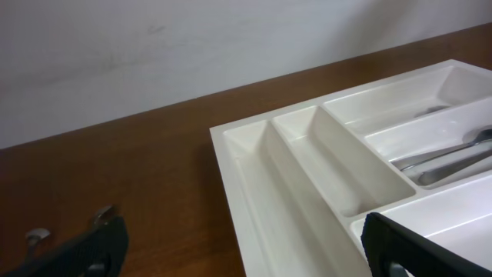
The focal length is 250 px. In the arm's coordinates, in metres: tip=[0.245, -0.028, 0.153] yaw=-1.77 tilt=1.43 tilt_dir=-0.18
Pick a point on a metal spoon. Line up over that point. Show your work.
Metal spoon: pixel (410, 161)
Going straight down, the gripper lands: below the image
Error right in the image ≈ 0.188 m
Error up in the image ≈ 0.187 m
Image right, in the arm's axes = (cos(yaw), sin(yaw)) = (cos(-1.77), sin(-1.77)) = (-0.198, -0.980)
Image up, in the arm's axes = (-sin(yaw), cos(yaw)) = (0.980, -0.198)
Move = error right · image right + error up · image up = 0.188 · (-0.198, -0.980) + 0.187 · (0.980, -0.198) = (0.146, -0.221) m
Goal = tip + move = (0.245, -0.028) + (0.146, -0.221) = (0.391, -0.249) m
Distance to move = √(0.146² + (-0.221)²) = 0.265 m
Lined up to begin with (within 0.02 m)? 0.265 ≥ 0.02, so no
